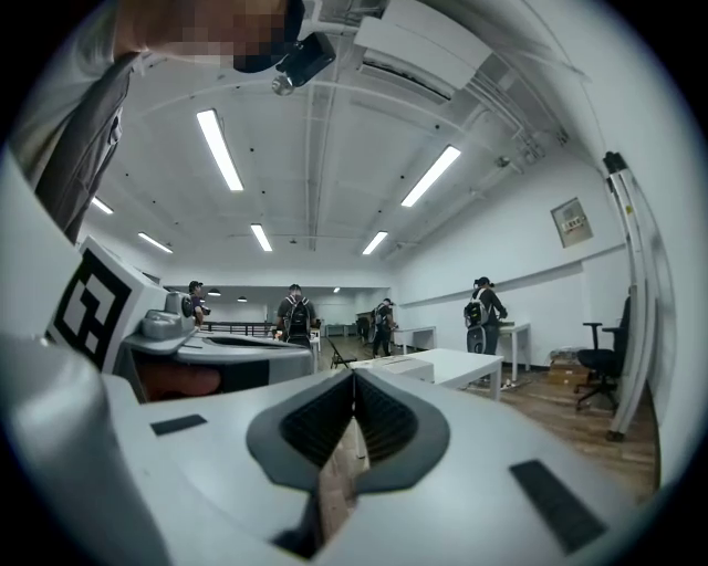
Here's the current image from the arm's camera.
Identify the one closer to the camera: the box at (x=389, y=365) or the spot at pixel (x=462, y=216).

box at (x=389, y=365)

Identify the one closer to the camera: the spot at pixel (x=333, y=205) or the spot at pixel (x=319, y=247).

spot at pixel (x=333, y=205)

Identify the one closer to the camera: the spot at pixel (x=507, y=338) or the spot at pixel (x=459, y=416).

spot at pixel (x=459, y=416)

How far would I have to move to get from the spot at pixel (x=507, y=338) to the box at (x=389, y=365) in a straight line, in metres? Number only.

2.75

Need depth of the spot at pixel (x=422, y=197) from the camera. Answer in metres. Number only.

2.87

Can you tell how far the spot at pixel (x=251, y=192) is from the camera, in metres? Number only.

2.76

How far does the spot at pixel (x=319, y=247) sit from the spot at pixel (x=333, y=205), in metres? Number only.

1.90

